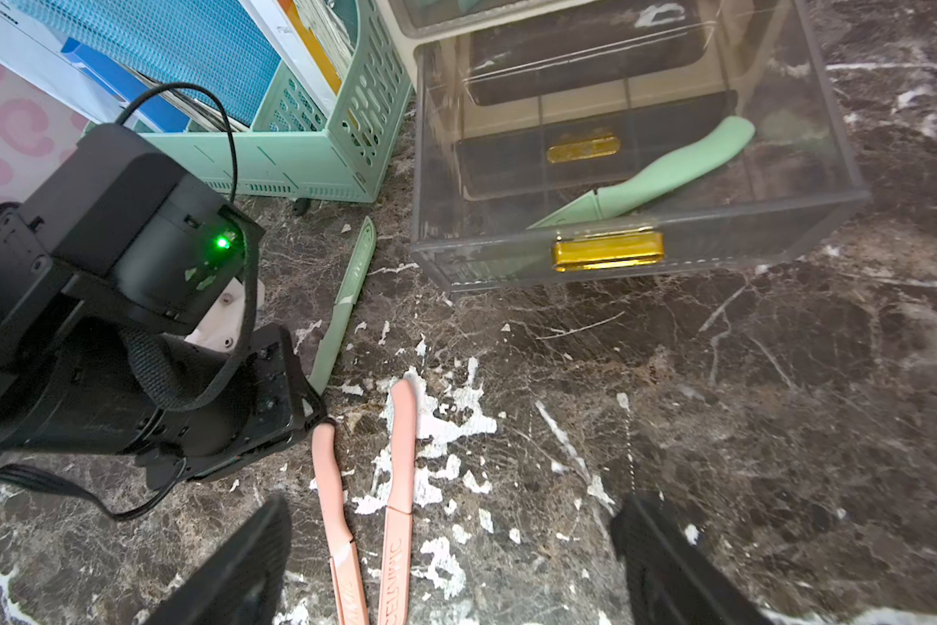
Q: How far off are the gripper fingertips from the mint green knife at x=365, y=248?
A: Estimated at 31.0 cm.
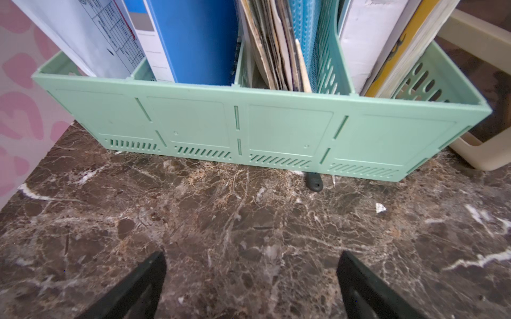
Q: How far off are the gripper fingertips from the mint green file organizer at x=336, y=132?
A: Estimated at 10.8 cm.
